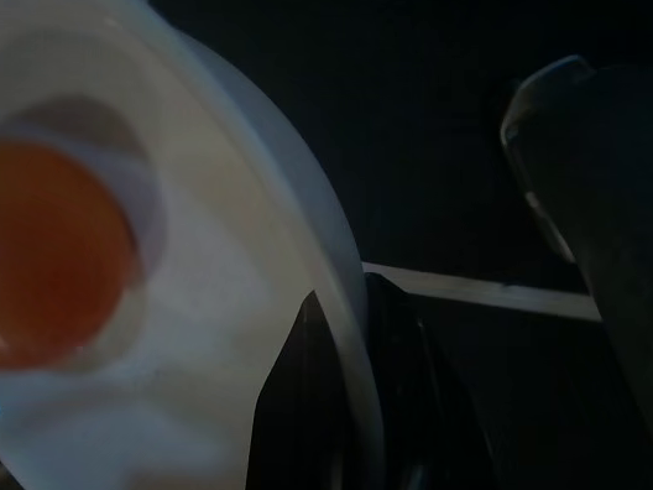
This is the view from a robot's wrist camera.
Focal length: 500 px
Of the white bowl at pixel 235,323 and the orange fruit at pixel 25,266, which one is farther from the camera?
the white bowl
